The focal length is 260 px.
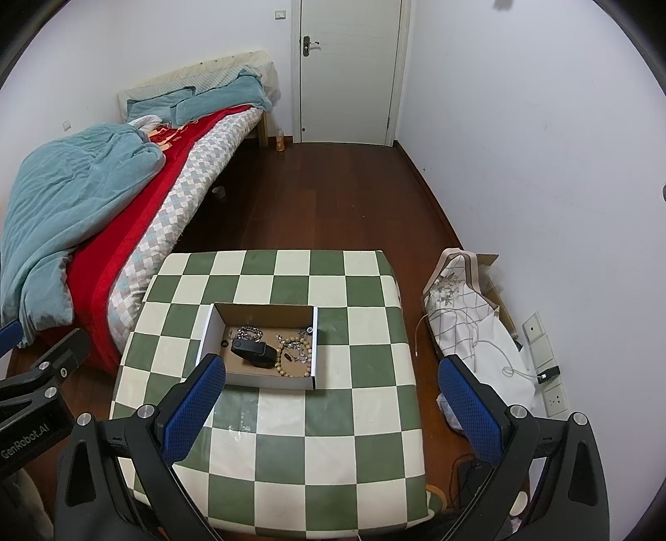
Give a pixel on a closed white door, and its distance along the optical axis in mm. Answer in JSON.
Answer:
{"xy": [349, 71], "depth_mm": 1586}

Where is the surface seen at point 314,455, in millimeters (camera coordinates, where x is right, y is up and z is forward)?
(-25, -260, 324)

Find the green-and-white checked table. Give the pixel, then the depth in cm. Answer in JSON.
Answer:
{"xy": [359, 416], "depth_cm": 36.6}

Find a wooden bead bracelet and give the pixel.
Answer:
(293, 358)

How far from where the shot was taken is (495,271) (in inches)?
35.66

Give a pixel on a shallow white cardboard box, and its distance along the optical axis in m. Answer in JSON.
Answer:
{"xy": [258, 381], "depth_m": 0.359}

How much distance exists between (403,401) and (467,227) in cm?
103.0

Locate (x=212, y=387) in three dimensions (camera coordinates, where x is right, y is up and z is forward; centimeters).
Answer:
(-5.0, -4.4, 9.4)

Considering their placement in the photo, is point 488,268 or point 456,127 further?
point 456,127

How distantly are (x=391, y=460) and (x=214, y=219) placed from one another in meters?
1.45

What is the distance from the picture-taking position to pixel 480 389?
7.8cm

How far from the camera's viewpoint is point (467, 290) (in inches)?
33.49

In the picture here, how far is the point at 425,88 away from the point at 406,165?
71.6cm

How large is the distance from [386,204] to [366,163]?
1.949 feet

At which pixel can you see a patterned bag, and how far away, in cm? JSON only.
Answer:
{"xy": [461, 317], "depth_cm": 76.6}

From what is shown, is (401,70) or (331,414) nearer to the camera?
(331,414)

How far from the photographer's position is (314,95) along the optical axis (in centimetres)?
175.8

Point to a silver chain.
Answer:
(248, 333)

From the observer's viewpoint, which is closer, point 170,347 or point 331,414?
point 331,414

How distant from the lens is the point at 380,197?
1.56 metres

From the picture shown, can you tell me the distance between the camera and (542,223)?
616mm

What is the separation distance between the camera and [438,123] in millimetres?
1255

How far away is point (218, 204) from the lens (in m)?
1.46
